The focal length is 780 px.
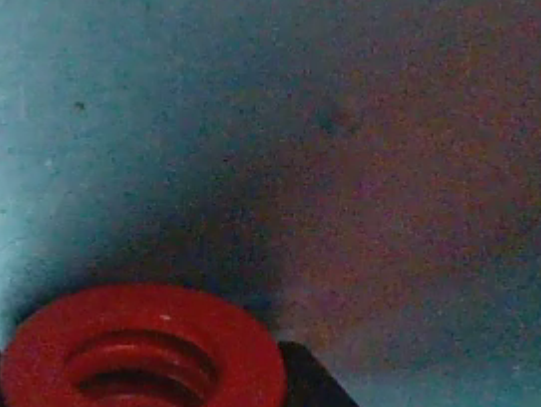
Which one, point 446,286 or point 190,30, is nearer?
point 190,30

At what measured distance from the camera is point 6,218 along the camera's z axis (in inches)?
3.59

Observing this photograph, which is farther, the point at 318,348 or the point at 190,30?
the point at 318,348

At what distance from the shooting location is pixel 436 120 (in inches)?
3.73

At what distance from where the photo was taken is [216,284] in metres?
0.100

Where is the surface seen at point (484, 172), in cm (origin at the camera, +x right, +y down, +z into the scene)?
(2.5, -0.4, 9.9)

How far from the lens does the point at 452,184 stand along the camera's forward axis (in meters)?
0.099

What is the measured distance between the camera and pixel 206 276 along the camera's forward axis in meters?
0.099

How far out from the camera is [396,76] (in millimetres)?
92

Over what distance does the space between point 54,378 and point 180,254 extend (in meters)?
0.023

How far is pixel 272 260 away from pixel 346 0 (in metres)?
0.033

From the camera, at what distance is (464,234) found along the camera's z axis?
102 mm

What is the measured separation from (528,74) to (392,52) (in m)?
0.016

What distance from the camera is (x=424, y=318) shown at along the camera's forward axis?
107 millimetres

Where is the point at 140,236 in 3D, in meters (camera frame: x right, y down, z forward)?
(-0.016, 0.004, 0.095)

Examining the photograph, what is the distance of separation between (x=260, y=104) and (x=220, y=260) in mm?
21

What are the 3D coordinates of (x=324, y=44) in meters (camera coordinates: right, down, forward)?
(0.006, -0.018, 0.088)

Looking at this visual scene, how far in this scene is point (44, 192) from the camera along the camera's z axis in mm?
90

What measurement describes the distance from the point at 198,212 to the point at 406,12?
0.033 metres
